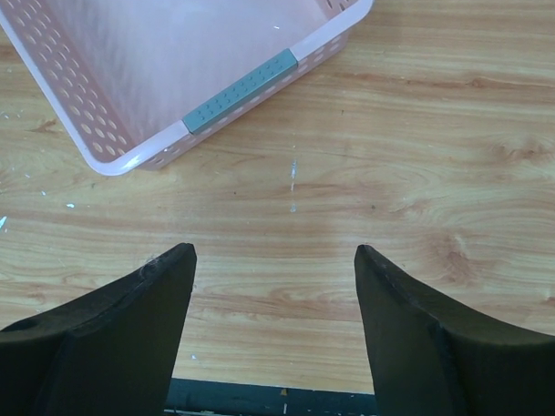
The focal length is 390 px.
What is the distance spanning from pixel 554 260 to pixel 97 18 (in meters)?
0.43

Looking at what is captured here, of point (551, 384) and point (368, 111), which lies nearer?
point (551, 384)

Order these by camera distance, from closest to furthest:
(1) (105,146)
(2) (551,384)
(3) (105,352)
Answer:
1. (2) (551,384)
2. (3) (105,352)
3. (1) (105,146)

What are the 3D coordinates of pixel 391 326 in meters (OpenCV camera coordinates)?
(0.028, 0.030, 0.097)

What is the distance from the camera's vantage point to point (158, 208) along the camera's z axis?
330mm

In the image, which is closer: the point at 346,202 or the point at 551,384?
the point at 551,384

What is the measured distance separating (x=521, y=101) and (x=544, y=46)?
4.9cm

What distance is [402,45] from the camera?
1.034 ft

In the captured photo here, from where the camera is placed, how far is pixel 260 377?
1.055ft

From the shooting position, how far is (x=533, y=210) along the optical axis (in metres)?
0.31

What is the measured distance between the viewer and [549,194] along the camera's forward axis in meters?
0.30

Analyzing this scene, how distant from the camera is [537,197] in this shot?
30.6 cm

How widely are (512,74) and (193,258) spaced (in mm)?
301

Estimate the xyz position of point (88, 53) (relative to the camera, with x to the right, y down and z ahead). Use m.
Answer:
(-0.159, -0.131, 0.332)

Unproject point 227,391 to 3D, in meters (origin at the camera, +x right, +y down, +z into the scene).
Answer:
(-0.042, 0.154, 0.330)

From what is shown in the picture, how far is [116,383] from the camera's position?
8.5 centimetres

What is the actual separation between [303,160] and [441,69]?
0.14 metres

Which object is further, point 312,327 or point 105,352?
point 312,327

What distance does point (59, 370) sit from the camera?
2.54 inches

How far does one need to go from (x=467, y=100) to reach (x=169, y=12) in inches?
10.13

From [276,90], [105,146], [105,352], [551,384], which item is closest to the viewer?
[551,384]

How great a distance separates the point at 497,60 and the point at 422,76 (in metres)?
0.06

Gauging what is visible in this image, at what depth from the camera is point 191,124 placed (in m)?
0.24
